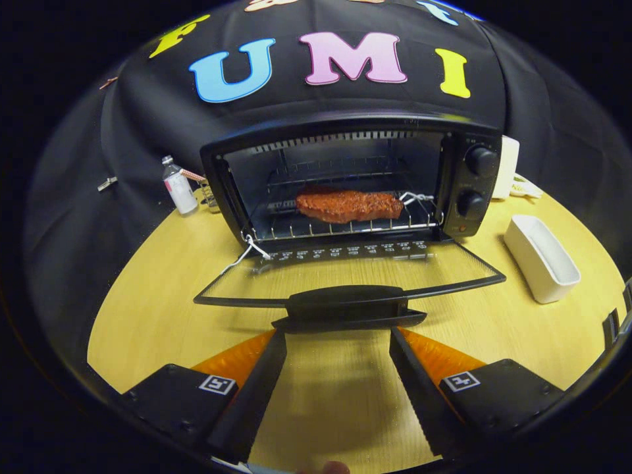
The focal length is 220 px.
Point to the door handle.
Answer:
(347, 303)

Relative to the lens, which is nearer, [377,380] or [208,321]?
[377,380]

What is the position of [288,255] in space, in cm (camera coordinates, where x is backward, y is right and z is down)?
(-29.2, -3.8, 2.8)

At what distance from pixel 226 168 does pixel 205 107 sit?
0.637m

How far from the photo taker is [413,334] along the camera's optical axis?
12.0 centimetres

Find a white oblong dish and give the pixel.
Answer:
[542,257]

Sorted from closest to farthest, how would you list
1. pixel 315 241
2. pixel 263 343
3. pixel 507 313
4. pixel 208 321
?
pixel 263 343 → pixel 507 313 → pixel 208 321 → pixel 315 241

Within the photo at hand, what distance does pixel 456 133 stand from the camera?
0.164 meters

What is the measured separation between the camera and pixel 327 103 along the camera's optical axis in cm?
59.9

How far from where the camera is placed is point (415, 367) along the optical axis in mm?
81

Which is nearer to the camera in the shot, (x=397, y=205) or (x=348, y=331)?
(x=348, y=331)

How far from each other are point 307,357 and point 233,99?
82.9 cm

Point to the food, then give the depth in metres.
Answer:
(348, 205), 0.248 metres

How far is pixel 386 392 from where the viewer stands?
125 mm

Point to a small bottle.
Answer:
(179, 186)

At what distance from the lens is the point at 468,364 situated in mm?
69

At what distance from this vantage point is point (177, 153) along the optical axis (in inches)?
25.34

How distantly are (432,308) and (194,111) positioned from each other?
0.907m

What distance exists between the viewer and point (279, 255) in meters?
0.293

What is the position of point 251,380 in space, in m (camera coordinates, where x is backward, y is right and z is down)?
(-0.077, -0.033, 0.077)

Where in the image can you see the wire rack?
[302,226]

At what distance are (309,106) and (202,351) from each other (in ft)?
2.565

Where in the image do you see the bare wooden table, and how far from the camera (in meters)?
(171, 310), 0.243 meters
